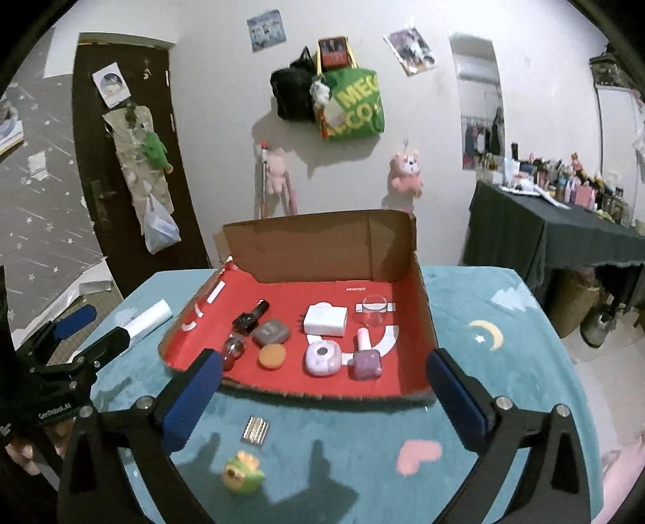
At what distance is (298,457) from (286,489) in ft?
0.129

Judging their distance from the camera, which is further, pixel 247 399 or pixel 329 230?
pixel 329 230

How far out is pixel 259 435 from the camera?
218 mm

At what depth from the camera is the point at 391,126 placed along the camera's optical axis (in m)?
1.096

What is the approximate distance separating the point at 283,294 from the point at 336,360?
207mm

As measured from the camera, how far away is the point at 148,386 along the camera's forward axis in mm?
293

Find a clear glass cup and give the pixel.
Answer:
(374,309)

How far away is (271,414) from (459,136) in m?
1.471

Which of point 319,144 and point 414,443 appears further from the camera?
point 319,144

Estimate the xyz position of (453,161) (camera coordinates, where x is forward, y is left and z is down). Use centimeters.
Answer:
(112.6, -72.8, -65.8)

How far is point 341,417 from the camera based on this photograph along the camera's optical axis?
0.809 ft

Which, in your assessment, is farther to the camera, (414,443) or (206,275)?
(206,275)

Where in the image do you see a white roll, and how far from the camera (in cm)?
(146, 318), 40.3 cm

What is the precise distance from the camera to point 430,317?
259 mm

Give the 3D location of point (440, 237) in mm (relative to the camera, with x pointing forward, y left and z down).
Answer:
(1384, -720, -261)

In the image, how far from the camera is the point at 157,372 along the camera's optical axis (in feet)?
1.044

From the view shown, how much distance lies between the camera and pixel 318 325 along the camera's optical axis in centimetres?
34.8

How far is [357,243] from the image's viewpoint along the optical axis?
425mm

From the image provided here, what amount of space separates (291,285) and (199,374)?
40.1 cm
